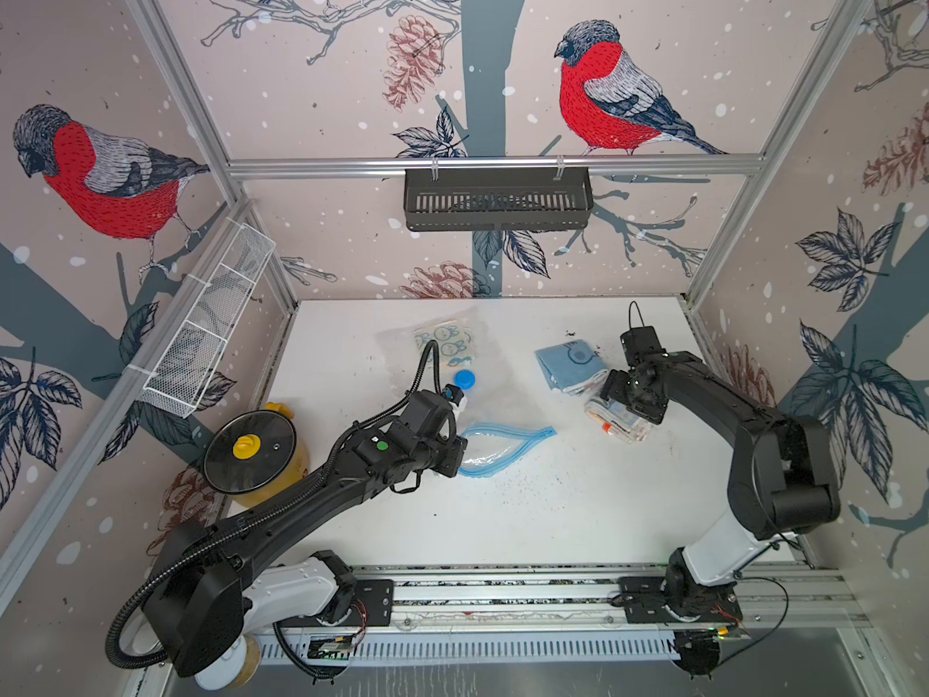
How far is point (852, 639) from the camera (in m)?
0.717
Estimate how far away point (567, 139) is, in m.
0.932
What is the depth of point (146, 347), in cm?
67.3
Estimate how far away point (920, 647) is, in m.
0.646
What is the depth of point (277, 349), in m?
1.185
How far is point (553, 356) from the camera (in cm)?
108.5
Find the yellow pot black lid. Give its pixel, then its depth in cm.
(249, 449), 79.1 cm
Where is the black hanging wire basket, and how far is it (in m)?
(435, 199), 0.954 m
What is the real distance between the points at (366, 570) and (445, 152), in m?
0.887
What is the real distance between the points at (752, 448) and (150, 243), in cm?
98.2
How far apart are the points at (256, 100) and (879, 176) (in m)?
1.112
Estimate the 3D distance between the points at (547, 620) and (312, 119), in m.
1.064
